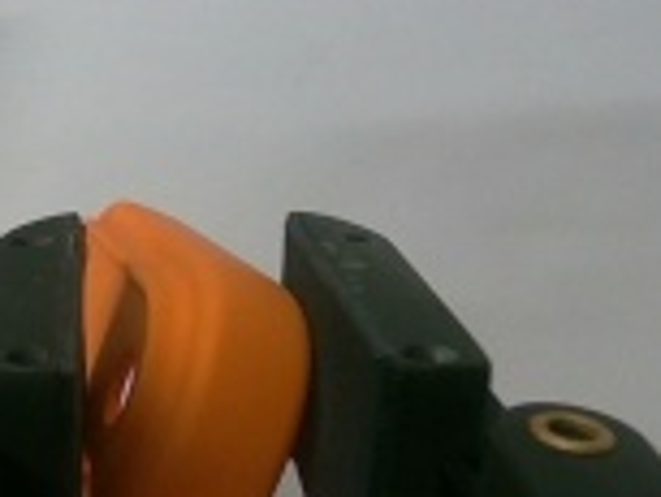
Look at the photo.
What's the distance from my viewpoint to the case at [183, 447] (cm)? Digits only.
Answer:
8.5
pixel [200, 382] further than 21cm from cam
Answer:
nope
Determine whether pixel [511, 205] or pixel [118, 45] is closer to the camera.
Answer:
pixel [511, 205]
